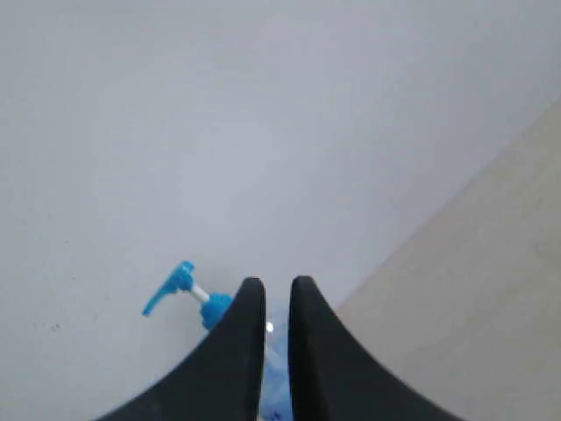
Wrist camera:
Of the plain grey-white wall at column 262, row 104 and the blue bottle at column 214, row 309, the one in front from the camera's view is the blue bottle.
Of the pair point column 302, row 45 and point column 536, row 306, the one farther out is point column 302, row 45.
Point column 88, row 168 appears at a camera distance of 25.7 in.
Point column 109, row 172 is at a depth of 25.7 in.
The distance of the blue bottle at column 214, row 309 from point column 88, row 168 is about 13.9 in.
